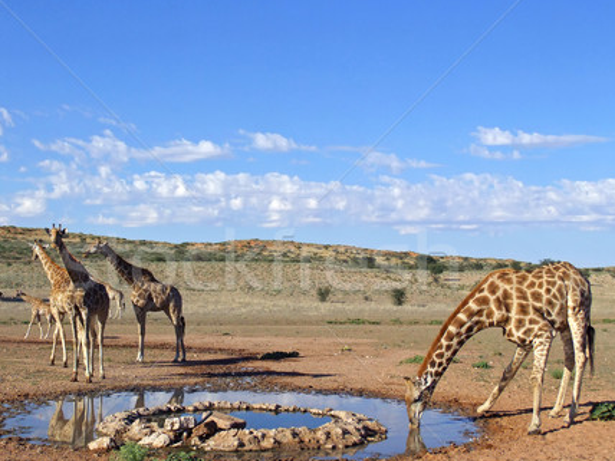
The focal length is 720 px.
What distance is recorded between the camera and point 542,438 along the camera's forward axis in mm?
12059

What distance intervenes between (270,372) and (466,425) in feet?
24.5

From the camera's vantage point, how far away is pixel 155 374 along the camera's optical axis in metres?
18.7

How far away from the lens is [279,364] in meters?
21.7

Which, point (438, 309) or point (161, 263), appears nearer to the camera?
point (438, 309)

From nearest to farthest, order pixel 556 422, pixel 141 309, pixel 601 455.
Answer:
pixel 601 455
pixel 556 422
pixel 141 309

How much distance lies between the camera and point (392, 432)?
1284cm

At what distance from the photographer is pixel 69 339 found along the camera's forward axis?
27.6 m

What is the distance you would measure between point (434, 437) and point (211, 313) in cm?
3251

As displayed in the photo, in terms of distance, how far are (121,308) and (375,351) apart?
16586 millimetres

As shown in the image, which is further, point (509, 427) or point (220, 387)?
point (220, 387)

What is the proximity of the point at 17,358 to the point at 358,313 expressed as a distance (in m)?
28.6

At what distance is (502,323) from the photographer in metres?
13.3

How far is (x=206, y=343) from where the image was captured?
2725 centimetres

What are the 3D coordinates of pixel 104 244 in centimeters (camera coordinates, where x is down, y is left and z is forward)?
(45, 634, 2196)

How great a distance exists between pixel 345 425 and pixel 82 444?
4.46m

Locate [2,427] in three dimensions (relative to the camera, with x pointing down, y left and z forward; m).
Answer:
(3.54, 5.48, 12.38)

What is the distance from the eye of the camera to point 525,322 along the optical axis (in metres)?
13.0

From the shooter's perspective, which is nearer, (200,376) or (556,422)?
(556,422)

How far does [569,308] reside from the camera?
13394mm

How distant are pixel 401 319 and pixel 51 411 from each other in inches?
1227

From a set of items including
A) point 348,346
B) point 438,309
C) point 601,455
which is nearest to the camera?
point 601,455

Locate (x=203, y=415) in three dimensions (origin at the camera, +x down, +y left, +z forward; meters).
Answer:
(3.51, 1.97, 13.32)
